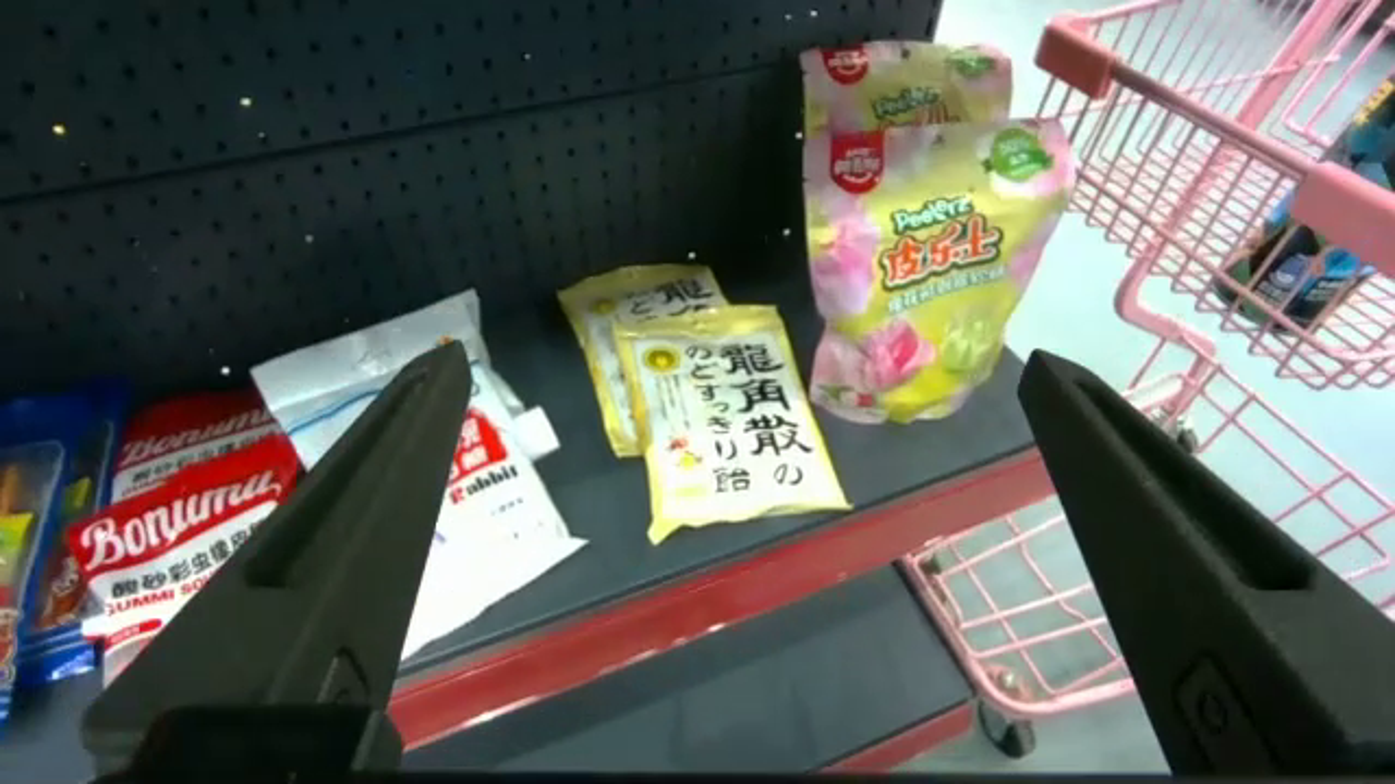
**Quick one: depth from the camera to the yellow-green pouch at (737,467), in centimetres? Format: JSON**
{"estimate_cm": 46.9}

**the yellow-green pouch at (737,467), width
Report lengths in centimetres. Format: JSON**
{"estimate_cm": 12.0}

